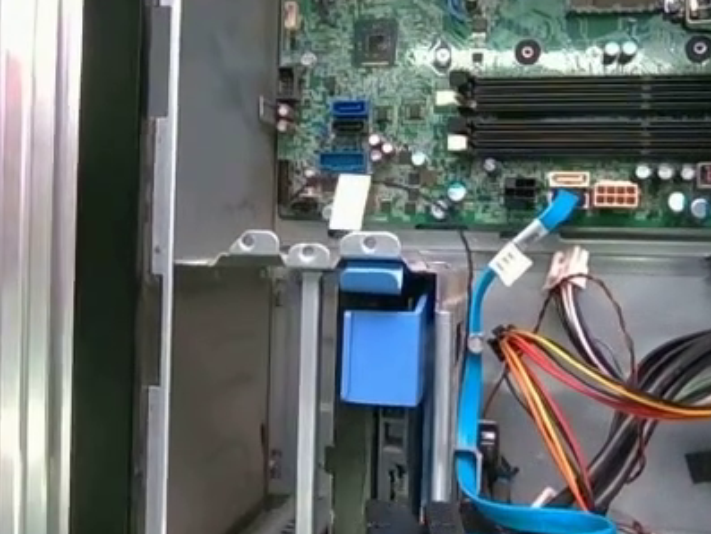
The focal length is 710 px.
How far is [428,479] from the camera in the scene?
0.206 meters

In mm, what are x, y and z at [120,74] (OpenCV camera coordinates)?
(-66, -54, 198)

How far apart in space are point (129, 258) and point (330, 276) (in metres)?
0.057

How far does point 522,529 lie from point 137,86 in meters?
0.180

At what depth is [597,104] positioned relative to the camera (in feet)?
1.022

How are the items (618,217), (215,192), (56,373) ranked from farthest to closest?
(56,373), (618,217), (215,192)

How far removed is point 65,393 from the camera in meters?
0.401

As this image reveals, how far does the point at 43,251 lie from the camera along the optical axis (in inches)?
15.83

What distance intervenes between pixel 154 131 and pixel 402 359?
0.311ft

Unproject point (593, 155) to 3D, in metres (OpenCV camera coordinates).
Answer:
(0.106, -0.050, 0.314)

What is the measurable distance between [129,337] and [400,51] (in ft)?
0.672

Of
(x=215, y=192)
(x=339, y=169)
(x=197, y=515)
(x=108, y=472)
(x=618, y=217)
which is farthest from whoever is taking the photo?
(x=339, y=169)

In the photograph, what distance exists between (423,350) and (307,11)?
0.214m

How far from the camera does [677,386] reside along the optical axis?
0.280 m

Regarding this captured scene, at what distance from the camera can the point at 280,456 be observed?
36.6 cm

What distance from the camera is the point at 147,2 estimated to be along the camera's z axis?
0.652ft

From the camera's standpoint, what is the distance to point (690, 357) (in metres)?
0.277

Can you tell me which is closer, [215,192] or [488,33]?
[215,192]

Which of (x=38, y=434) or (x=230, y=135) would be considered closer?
(x=230, y=135)

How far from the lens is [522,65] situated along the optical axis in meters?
0.326

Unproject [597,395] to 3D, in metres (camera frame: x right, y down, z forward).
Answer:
(0.089, 0.047, 0.259)

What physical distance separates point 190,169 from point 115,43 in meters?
0.079

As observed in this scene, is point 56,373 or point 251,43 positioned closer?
point 251,43
